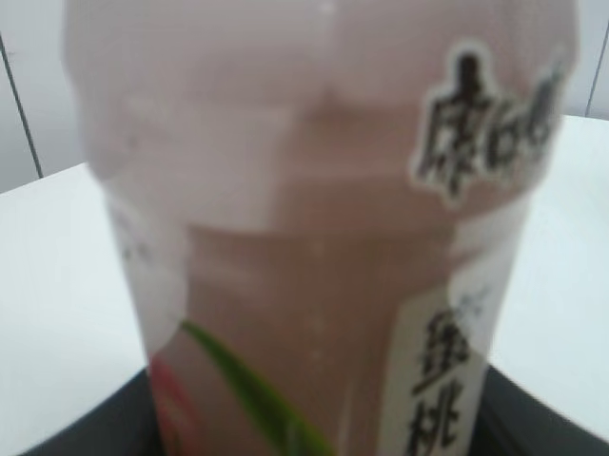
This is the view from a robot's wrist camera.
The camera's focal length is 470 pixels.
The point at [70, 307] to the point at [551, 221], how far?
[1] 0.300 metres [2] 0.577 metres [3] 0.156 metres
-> [1]
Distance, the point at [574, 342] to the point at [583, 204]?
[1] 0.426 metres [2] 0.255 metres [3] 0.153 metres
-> [3]
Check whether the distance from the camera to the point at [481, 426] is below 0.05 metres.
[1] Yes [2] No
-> [2]
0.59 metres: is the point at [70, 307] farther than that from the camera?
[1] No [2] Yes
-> [1]
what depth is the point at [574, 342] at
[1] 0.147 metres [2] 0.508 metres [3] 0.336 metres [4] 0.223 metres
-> [4]
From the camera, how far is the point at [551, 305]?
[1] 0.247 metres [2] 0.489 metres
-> [1]
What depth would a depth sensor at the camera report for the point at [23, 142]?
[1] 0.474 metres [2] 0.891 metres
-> [1]
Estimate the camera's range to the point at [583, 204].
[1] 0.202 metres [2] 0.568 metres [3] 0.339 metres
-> [3]
